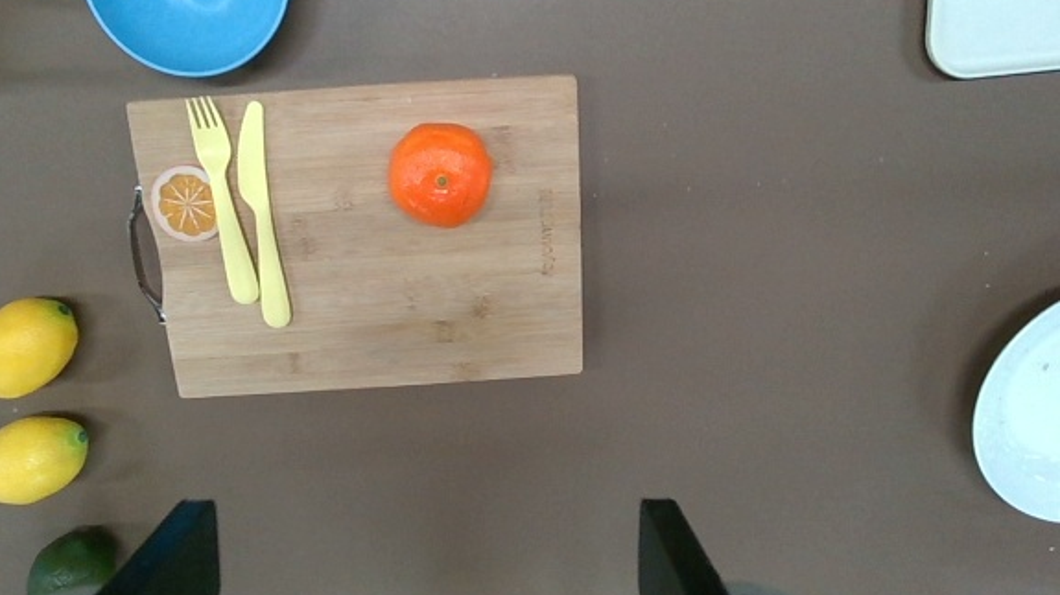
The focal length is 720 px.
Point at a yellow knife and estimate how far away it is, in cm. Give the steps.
Position in the image: (251, 150)
Endpoints: (245, 108), (276, 327)
Apparent size = sqrt((276 - 245)^2 + (327 - 108)^2) = 221 px
Real size: about 16.8 cm
Depth = focal length * real size / apparent size = 720 * 16.8 / 221 = 54.7 cm
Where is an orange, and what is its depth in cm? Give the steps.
Position in the image: (439, 168)
Endpoints: (389, 175), (491, 175)
Apparent size = 491 - 389 = 102 px
Real size: about 6.9 cm
Depth = focal length * real size / apparent size = 720 * 6.9 / 102 = 48.7 cm
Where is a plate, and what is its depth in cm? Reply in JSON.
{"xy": [1016, 413], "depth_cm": 60.7}
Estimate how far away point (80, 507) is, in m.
0.613
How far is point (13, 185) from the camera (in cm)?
53.9
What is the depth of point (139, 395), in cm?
58.8
